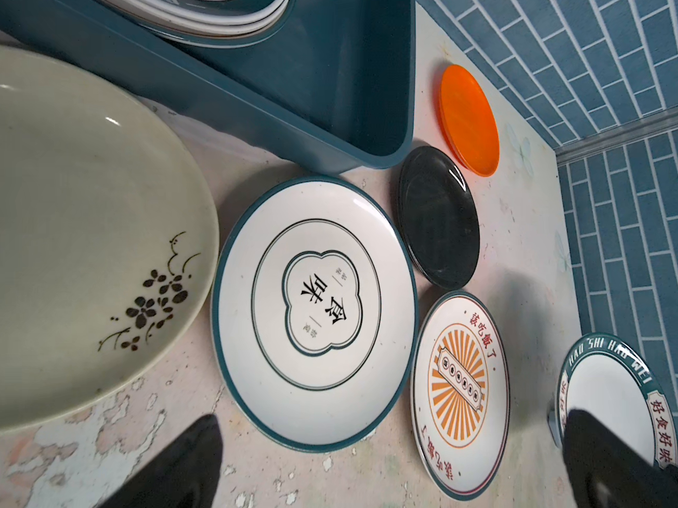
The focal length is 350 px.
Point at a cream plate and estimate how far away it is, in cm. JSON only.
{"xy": [63, 216], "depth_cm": 16.7}
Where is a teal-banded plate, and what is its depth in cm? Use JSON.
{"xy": [316, 301], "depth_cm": 26.3}
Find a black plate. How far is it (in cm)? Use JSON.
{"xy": [437, 212], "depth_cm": 40.2}
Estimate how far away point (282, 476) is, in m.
0.227
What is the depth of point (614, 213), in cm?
79.7
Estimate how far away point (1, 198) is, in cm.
15.2
